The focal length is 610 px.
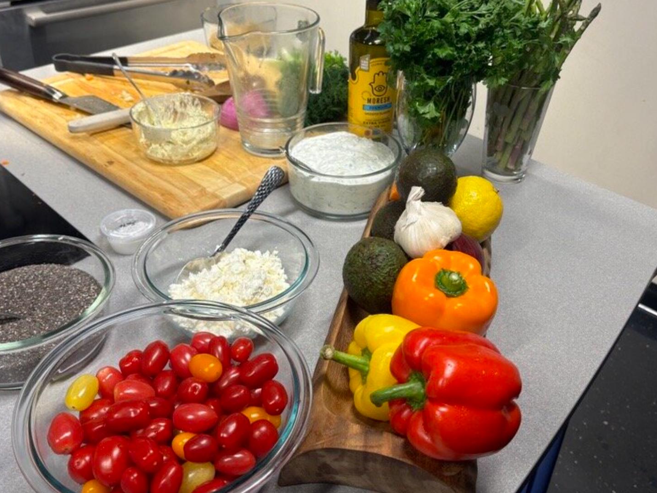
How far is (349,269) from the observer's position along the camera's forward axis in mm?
783

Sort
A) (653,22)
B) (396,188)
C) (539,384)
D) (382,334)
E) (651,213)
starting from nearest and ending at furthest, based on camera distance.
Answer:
(382,334)
(539,384)
(396,188)
(651,213)
(653,22)

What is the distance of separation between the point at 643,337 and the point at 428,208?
151 cm

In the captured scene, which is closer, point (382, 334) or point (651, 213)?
point (382, 334)

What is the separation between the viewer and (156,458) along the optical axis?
57 centimetres

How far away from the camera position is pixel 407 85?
3.45 feet

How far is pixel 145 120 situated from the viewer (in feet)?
4.13

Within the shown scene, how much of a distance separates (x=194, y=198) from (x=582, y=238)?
2.24ft

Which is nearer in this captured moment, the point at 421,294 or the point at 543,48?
the point at 421,294

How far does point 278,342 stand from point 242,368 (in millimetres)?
52

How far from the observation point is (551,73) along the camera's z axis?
1.03 metres

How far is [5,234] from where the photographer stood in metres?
1.04

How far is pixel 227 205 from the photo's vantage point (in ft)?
3.65

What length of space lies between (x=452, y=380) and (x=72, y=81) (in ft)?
4.40

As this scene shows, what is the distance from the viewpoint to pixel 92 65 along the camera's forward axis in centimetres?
151

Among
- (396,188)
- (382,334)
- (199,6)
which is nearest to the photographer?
(382,334)

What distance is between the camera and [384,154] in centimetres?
112

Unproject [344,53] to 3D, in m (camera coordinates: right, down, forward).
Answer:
(0.07, -0.84, 2.68)

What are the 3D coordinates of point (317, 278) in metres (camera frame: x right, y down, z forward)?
(-0.02, 0.05, 0.96)

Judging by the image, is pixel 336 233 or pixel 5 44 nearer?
pixel 336 233

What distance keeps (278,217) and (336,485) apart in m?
0.43

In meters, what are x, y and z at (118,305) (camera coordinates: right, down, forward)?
(-0.31, 0.09, 0.89)

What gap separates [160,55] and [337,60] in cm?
55
